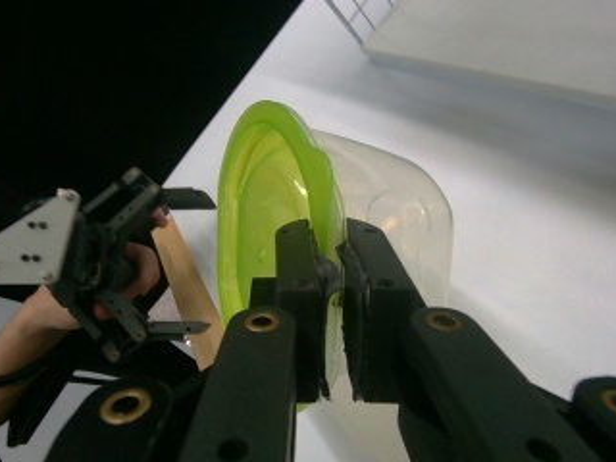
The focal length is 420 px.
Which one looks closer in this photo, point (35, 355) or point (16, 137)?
point (35, 355)

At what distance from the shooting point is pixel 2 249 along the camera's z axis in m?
0.251

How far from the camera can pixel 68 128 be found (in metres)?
1.032

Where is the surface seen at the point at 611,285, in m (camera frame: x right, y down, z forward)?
(0.128, 0.023, 0.181)

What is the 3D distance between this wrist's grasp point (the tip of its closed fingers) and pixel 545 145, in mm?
175

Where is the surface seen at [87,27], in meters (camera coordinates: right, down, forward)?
(-0.516, -0.476, 0.950)

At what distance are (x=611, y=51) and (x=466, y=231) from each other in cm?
11.0

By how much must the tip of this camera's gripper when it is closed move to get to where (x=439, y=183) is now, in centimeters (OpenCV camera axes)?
(7.7, -3.5, 14.8)

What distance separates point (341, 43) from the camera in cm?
40.6

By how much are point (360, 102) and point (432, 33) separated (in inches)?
2.85

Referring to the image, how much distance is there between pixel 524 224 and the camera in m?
0.216

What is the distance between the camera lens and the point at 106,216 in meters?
0.318

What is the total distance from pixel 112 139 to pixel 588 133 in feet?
3.669

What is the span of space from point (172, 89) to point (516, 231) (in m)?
1.071

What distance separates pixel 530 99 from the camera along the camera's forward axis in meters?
0.244

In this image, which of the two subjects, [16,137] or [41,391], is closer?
[41,391]

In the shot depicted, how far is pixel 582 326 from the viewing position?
18.1cm

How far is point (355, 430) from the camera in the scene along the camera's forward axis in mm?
227

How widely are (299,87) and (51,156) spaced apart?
0.907 m

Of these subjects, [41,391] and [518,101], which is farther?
[41,391]

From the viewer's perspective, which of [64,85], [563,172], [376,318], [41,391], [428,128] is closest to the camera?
[376,318]

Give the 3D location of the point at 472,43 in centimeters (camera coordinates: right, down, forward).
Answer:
(10.5, -12.1, 27.2)

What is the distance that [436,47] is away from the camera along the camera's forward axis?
0.292 m

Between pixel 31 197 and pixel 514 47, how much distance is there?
118.4 cm

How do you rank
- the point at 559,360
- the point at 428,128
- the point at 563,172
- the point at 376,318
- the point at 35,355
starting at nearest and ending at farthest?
the point at 376,318 < the point at 559,360 < the point at 563,172 < the point at 428,128 < the point at 35,355

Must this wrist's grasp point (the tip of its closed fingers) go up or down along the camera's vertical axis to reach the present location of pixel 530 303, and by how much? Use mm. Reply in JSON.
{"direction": "down", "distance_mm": 27}

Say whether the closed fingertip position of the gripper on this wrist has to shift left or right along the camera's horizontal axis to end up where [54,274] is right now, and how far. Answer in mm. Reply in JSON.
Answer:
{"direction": "left", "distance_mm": 165}
